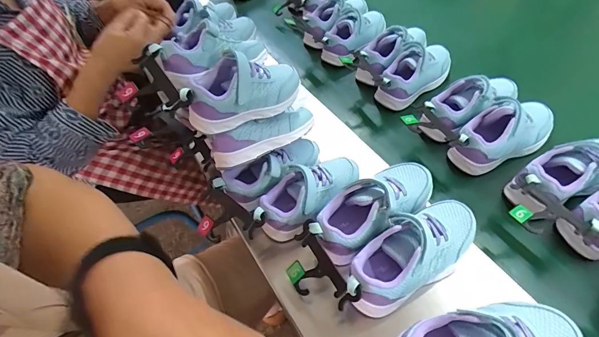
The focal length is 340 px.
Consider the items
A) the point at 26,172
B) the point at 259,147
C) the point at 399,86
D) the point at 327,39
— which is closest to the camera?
the point at 26,172

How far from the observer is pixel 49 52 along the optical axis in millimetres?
400

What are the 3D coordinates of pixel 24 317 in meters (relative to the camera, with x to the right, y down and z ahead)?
(-0.165, 0.089, 0.205)

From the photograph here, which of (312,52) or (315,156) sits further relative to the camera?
(312,52)

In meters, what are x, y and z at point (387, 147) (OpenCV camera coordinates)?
(0.153, -0.037, 0.598)

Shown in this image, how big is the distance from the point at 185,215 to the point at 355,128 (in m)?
0.609

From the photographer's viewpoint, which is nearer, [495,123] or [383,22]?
[495,123]

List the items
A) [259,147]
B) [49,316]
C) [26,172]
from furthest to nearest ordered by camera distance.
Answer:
[259,147] → [26,172] → [49,316]

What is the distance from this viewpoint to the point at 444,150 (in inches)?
22.01

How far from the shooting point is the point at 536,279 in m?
0.467

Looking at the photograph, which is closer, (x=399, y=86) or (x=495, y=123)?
(x=495, y=123)

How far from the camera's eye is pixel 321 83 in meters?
0.747

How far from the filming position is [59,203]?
292 mm

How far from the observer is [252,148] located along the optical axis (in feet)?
1.454

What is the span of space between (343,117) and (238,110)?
11.34 inches

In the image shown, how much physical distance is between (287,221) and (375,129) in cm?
28.1

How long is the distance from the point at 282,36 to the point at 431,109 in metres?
0.450

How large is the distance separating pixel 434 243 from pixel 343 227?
0.113m

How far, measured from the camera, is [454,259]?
39.9 cm

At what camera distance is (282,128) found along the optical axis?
461 mm

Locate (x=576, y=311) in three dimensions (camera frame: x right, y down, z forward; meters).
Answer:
(0.350, 0.180, 0.434)

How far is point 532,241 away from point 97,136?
708 mm

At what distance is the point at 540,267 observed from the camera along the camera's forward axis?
1.538ft
